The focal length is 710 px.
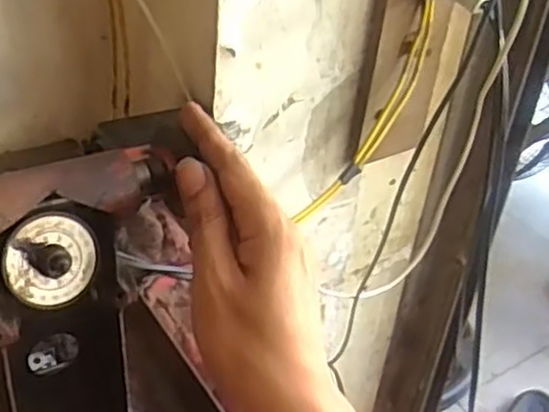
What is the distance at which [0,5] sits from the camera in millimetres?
620

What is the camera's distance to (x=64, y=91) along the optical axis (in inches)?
27.70

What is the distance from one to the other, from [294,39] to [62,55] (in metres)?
0.246

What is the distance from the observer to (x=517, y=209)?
7.121 feet

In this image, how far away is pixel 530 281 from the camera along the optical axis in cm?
173.9

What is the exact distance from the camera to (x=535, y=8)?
2.254 ft

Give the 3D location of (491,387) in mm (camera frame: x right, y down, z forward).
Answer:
(455, 381, 1506)

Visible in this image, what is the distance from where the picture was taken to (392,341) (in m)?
0.960

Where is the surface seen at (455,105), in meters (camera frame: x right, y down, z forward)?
(0.190, -0.107, 0.750)

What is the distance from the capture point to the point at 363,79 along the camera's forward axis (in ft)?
2.116

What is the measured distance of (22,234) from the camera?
1.144ft

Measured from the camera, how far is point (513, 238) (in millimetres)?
1960

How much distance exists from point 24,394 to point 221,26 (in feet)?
0.958

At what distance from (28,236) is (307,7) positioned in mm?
318

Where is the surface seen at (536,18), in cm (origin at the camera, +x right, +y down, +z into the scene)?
(25.1, -18.1, 68.8)

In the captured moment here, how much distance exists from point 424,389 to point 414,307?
5.77 inches
